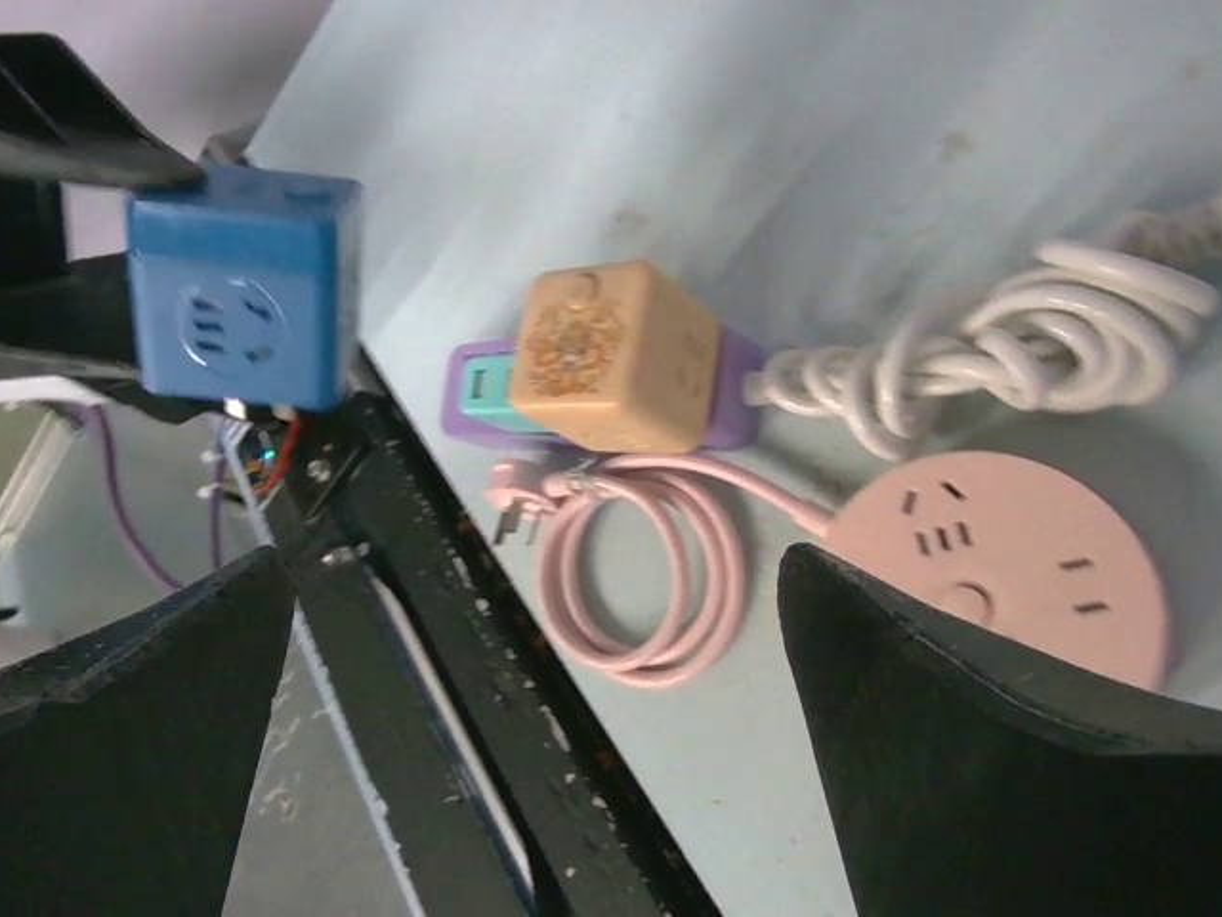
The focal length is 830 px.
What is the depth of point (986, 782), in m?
0.078
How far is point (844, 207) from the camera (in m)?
0.335
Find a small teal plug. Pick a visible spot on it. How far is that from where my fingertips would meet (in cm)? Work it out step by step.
Where the fingertips would meet: at (531, 559), depth: about 14.9 cm
Small teal plug: at (485, 371), depth: about 34.0 cm
Ahead = object depth - fingertip depth = 34.0 - 14.9 = 19.1 cm
Right of the fingertips: about -2.0 cm
Down from the fingertips: about -5.4 cm
Total distance = sqrt(ahead^2 + right^2 + down^2) = sqrt(19.1^2 + (-2.0)^2 + (-5.4)^2) = 19.9 cm
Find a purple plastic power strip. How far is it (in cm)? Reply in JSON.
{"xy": [734, 419], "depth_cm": 32.9}
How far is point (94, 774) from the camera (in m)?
0.084
